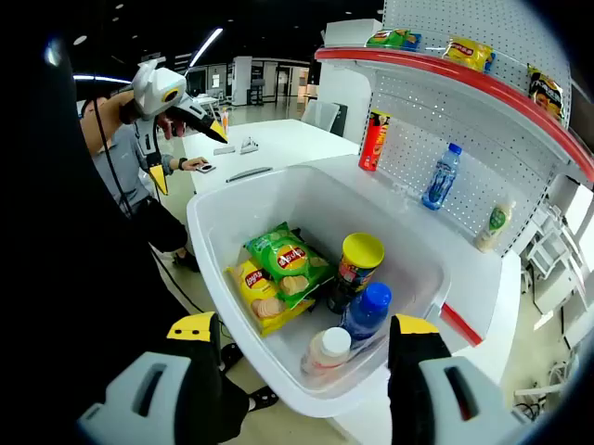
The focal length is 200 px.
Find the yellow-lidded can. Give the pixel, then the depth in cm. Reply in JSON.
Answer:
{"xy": [357, 264], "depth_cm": 28.3}

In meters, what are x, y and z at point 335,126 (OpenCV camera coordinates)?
(0.471, -1.525, 2.810)

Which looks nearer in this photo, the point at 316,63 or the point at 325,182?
the point at 325,182

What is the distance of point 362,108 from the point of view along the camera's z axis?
99.87 inches

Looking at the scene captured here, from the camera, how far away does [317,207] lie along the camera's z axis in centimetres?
47.6

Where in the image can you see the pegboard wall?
(467, 147)

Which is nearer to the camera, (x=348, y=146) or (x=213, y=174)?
(x=213, y=174)

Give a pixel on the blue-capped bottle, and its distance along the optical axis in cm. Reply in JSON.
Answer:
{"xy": [368, 311], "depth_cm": 24.3}

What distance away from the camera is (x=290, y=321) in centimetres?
39.4

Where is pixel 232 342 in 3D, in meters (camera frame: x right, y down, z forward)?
(-0.431, 0.706, 0.937)

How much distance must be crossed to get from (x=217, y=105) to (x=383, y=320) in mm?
6548

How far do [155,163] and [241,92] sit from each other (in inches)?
290.52

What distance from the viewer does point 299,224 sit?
54.7cm

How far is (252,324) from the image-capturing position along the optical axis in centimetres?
37.3

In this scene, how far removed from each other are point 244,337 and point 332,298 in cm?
26.4

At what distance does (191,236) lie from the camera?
10.06 inches

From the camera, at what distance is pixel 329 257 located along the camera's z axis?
49.2 centimetres

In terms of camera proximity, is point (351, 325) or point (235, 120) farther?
point (235, 120)

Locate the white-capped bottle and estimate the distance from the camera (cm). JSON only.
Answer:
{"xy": [327, 350], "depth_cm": 20.8}

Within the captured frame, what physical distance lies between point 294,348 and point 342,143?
1.388 metres

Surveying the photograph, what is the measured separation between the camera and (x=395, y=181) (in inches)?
23.90

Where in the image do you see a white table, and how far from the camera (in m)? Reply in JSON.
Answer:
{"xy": [269, 144], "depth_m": 1.224}
